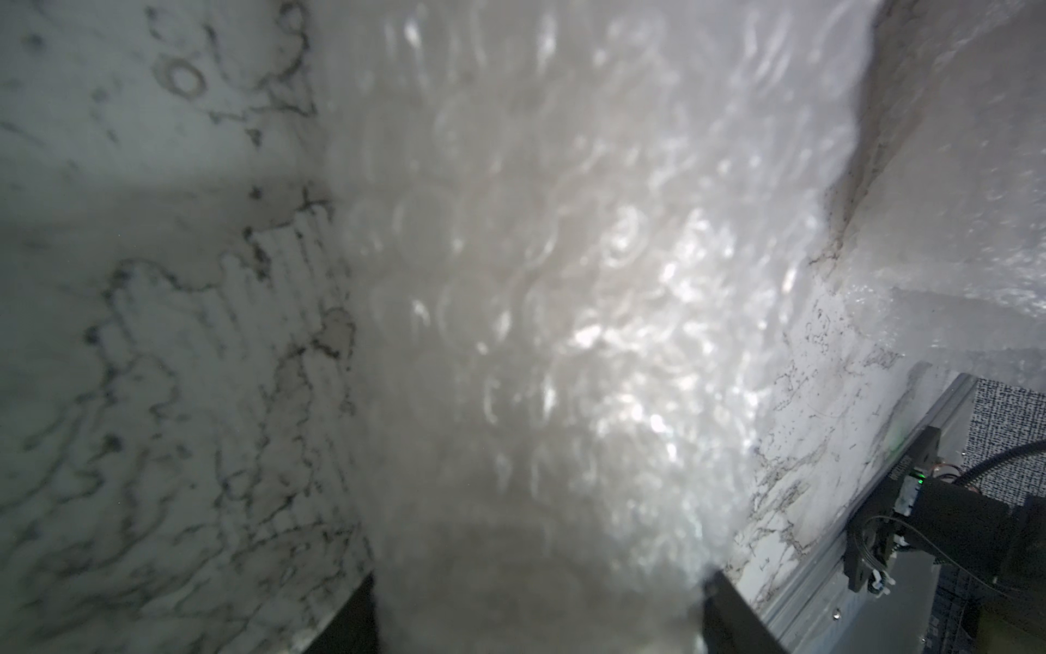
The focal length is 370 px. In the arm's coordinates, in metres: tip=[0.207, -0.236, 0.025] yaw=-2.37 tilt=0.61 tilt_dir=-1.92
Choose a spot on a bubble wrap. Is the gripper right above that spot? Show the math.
Bubble wrap: at (946, 239)
Spot straight below the gripper: (502, 503)
Offset right in the image ≈ 0.205 m
Offset up in the image ≈ 0.071 m
Image right, in the arm's axes = (cos(yaw), sin(yaw)) = (cos(-2.37), sin(-2.37)) = (-0.717, -0.697)
Image up, in the arm's axes = (-sin(yaw), cos(yaw)) = (0.697, -0.717)
Move = offset right × image right + offset up × image up = 0.205 × (-0.717, -0.697) + 0.071 × (0.697, -0.717) = (-0.097, -0.194) m
Target = tip + move = (0.207, -0.236) + (-0.097, -0.194) = (0.110, -0.430) m
Length of the move = √((-0.097)² + (-0.194)²) = 0.217 m
Lined up (within 0.02 m)? 0.217 ≥ 0.02, so no
